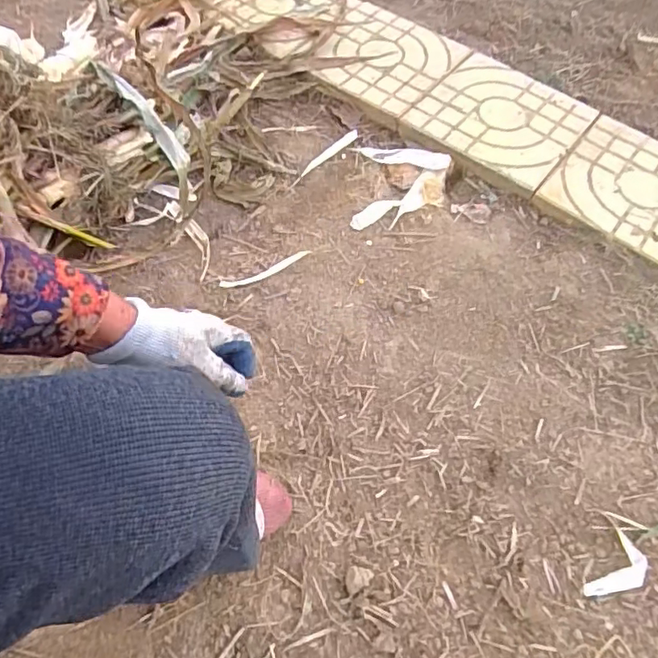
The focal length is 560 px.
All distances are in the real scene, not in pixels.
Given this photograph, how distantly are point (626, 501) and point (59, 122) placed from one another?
921 millimetres

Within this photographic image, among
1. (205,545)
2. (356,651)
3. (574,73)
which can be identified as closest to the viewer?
(205,545)

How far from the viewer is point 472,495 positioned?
2.373 feet

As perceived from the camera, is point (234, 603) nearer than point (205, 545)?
No

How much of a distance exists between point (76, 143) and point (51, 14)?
0.67m

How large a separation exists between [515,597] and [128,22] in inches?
52.32

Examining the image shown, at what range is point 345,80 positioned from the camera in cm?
112.8

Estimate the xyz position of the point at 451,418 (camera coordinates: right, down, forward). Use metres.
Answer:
(0.172, 0.125, 0.780)

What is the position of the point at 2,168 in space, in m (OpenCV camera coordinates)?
(-0.422, -0.207, 0.718)

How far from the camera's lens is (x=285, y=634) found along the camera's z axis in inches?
24.20

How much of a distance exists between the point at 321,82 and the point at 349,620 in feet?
3.18

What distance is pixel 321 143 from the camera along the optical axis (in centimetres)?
106.7

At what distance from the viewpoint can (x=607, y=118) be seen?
1090mm

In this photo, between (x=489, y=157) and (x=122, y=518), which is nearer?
(x=122, y=518)

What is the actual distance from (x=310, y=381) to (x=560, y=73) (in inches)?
35.94

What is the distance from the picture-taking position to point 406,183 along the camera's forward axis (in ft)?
3.35

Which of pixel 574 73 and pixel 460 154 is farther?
pixel 574 73

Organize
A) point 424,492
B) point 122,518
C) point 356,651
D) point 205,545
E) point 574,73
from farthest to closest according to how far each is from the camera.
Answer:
1. point 574,73
2. point 424,492
3. point 356,651
4. point 205,545
5. point 122,518

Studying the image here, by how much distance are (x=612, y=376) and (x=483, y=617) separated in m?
0.41

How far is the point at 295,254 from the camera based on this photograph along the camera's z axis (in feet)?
3.01

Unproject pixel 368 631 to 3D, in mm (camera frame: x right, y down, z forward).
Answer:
(43, 331, 618)

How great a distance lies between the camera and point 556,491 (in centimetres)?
73.3

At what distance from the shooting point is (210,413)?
1.002ft
